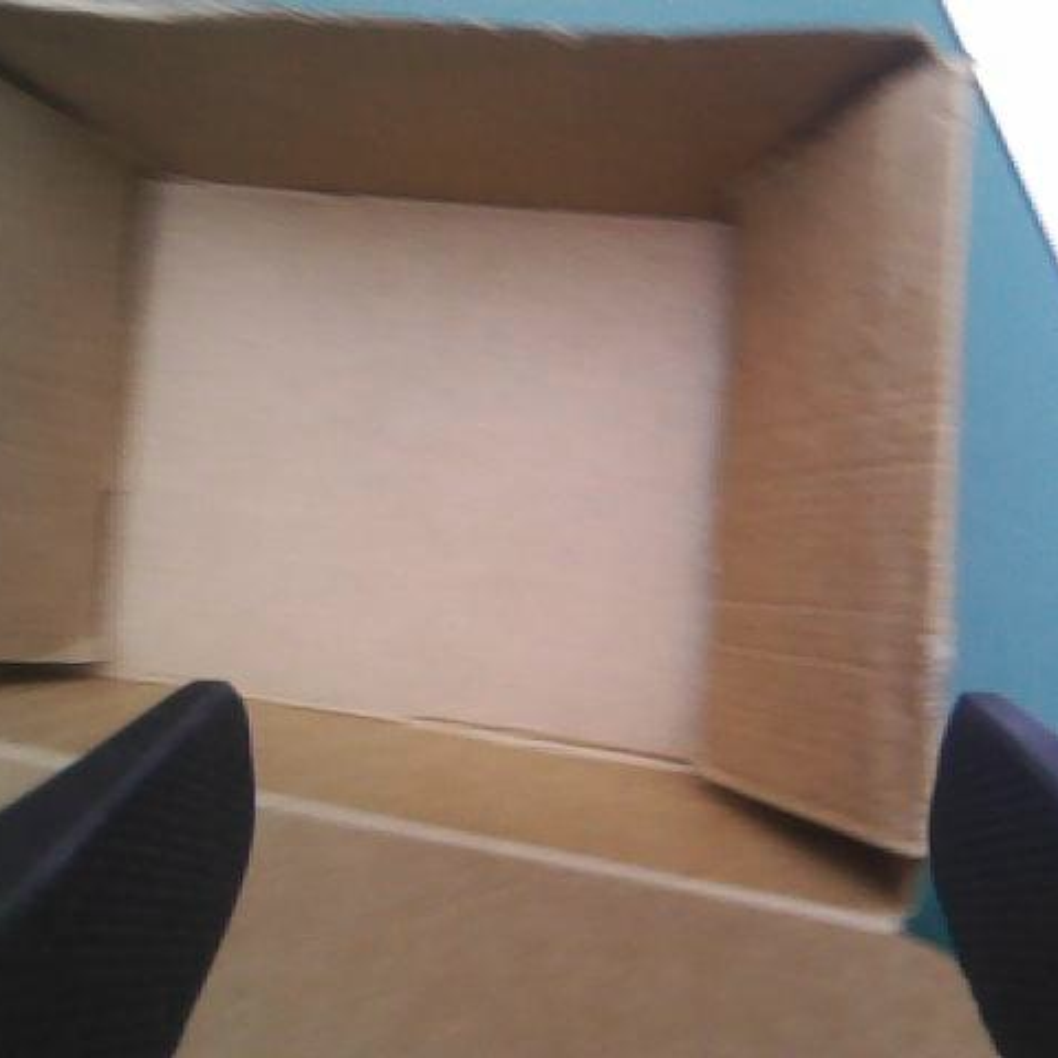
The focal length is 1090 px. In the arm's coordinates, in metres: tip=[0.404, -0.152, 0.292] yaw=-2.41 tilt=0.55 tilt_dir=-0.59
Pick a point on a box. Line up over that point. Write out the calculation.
Box: pixel (479, 380)
Spot straight below the gripper: (686, 699)
Offset right in the image ~ -0.069 m
Offset up in the image ~ 0.103 m
Image right, in the arm's axes = (cos(yaw), sin(yaw)) = (cos(-2.41), sin(-2.41)) = (-0.744, -0.668)
Image up, in the arm's axes = (-sin(yaw), cos(yaw)) = (0.668, -0.744)
Move = offset right * image right + offset up * image up = -0.069 * (-0.744, -0.668) + 0.103 * (0.668, -0.744) = (0.120, -0.031) m
Goal = tip + move = (0.404, -0.152) + (0.120, -0.031) = (0.524, -0.183) m
Distance to move = sqrt(0.120**2 + (-0.031)**2) = 0.124 m
Lined up before the move (within 0.02 m)? 0.124 >= 0.02, so no
